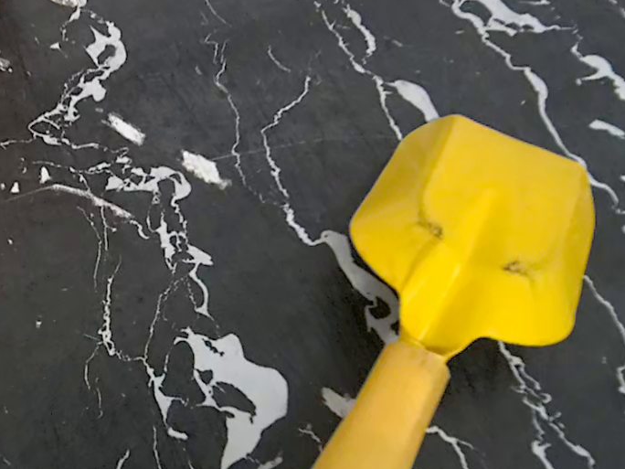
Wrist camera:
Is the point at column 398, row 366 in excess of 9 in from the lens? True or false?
False.
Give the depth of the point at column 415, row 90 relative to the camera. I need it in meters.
0.269 m.
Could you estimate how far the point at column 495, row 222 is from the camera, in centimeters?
20.9 cm.
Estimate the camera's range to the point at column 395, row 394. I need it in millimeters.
171 mm.
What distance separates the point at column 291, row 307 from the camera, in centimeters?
21.0 cm.
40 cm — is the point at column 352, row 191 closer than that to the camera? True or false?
True.
